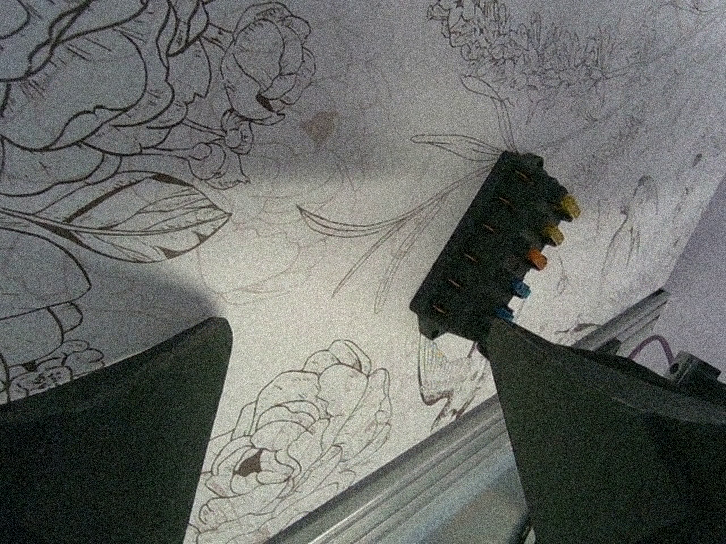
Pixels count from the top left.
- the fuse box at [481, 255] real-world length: 3.5 inches
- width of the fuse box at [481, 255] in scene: 1.7 inches
